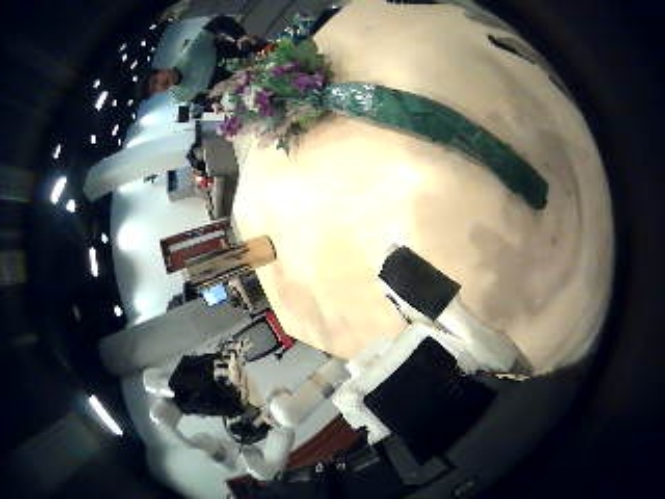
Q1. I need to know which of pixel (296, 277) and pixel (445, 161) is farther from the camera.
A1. pixel (296, 277)

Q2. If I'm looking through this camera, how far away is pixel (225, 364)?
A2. 21.6 cm

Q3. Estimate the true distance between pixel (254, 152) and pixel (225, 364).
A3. 57.8 cm

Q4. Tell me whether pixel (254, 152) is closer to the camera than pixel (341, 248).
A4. no

